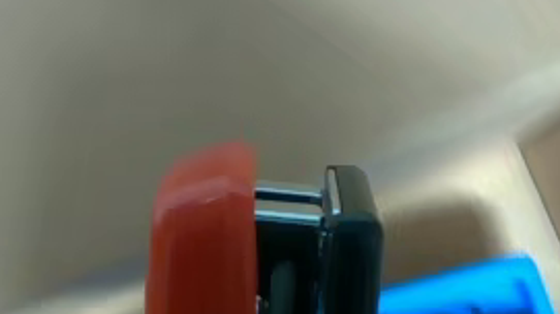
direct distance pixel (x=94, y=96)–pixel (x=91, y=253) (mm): 57
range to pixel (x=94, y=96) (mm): 242
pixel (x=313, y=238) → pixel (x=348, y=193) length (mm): 8
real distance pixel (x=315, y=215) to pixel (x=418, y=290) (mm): 122
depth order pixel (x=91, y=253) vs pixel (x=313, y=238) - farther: pixel (x=91, y=253)
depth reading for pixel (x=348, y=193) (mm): 81
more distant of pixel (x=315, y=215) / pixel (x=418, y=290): pixel (x=418, y=290)
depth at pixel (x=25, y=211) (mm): 234
